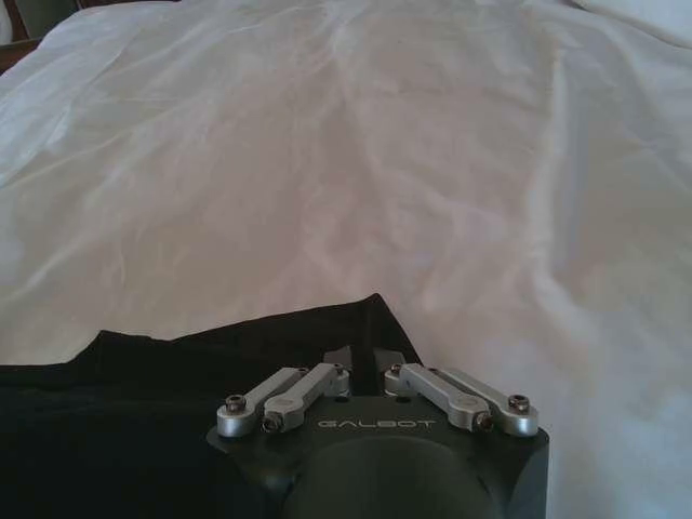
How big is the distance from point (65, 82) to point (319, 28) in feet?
1.397

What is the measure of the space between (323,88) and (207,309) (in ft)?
1.135

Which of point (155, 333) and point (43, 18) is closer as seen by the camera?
point (155, 333)

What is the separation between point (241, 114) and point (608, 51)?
43.8 centimetres

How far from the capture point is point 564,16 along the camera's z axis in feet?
1.919

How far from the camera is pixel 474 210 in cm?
33.9

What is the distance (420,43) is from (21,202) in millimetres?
512

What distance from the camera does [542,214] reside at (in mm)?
318

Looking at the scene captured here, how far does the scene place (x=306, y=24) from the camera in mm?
750

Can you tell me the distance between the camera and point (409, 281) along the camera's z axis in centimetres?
29.6

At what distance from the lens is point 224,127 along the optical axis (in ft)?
1.601

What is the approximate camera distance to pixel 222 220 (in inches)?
14.38

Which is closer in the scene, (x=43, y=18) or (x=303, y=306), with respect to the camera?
(x=303, y=306)

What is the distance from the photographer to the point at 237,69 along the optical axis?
62.3 centimetres

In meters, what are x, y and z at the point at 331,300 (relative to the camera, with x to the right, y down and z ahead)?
(-0.007, 0.026, 0.293)

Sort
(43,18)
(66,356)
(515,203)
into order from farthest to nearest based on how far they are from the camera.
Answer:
1. (43,18)
2. (515,203)
3. (66,356)

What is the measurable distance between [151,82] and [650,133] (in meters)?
0.630

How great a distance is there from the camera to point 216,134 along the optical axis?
476 mm

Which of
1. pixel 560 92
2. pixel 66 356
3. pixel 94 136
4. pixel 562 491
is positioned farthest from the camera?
pixel 94 136

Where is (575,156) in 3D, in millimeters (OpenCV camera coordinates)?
(202, -92, 363)

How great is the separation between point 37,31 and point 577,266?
2895 millimetres

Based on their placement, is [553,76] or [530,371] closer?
[530,371]

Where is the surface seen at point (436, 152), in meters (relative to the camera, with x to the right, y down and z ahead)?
(0.089, -0.103, 0.398)
